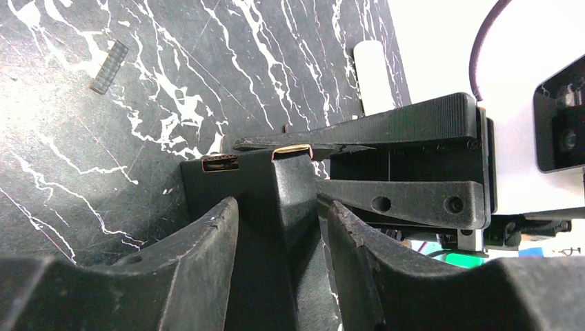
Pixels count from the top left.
Determine the axial distance between the fingertips and the small scrap at pixel <110, 67>. (in millimetres) Tell me briefly.
=> Looks like 52 mm.
Tell me the sideways distance I'd have to cover to line up with the small scrap at pixel <110, 67>. (in millimetres) Tell me briefly.
=> Maybe 86 mm to the left.
